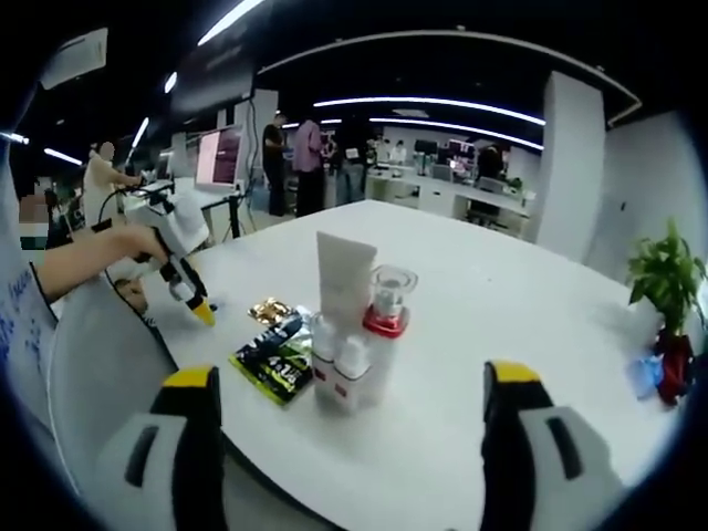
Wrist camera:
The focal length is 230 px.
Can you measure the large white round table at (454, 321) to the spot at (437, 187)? Roughly 2.25 metres.
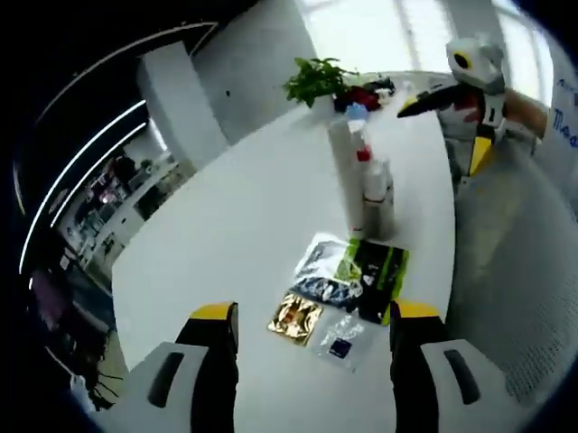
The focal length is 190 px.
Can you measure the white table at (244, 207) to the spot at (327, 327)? Roughly 0.37 metres.
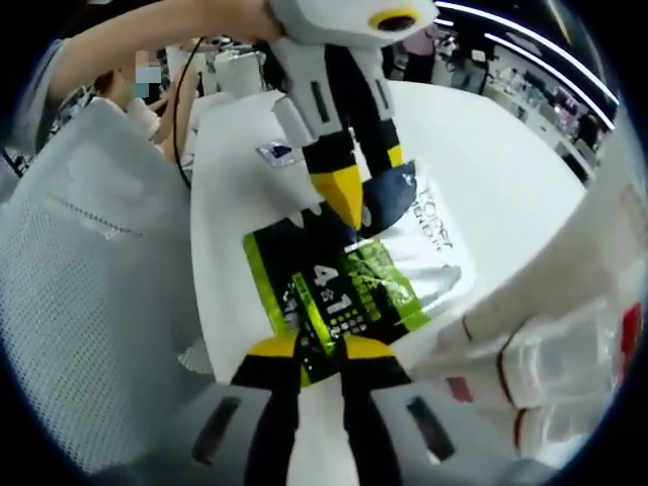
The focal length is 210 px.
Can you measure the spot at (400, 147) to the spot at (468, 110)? Roughly 0.48 metres.
